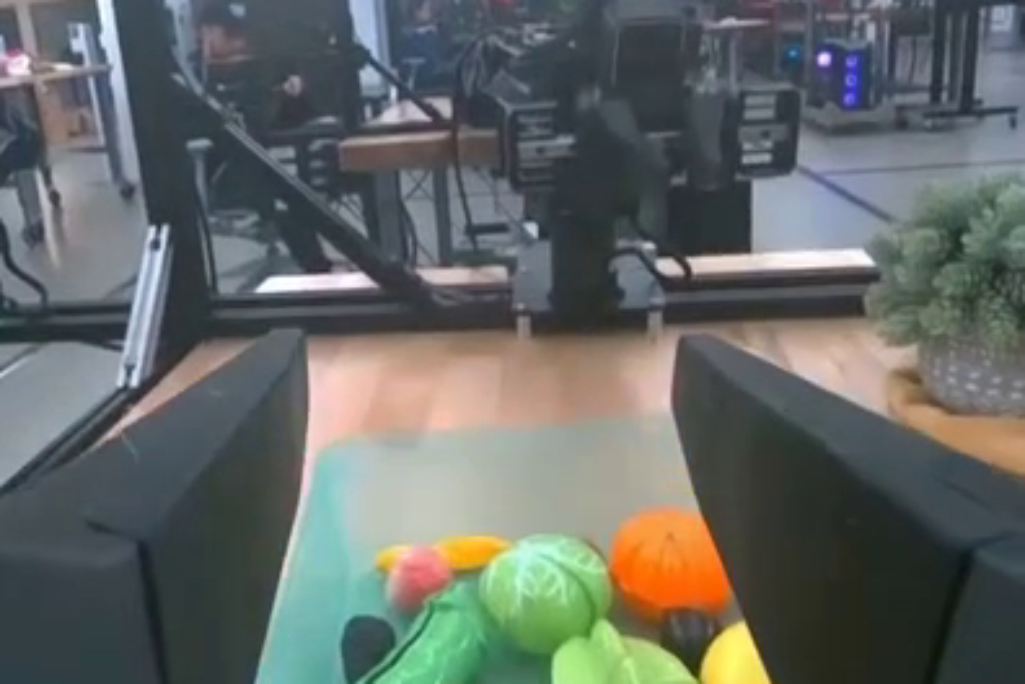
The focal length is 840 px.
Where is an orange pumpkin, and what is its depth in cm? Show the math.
Pixel: (666, 566)
Opposite edges: (645, 515), (681, 606)
Size in the image = √((681 - 645)² + (606 - 515)²) = 98 px
Physical size ≈ 3.9 cm
Distance = focal length × physical size / size in the image = 840 × 3.9 / 98 = 33.4 cm
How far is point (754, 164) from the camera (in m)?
0.543
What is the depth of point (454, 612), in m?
0.336
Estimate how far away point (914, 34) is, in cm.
487.4
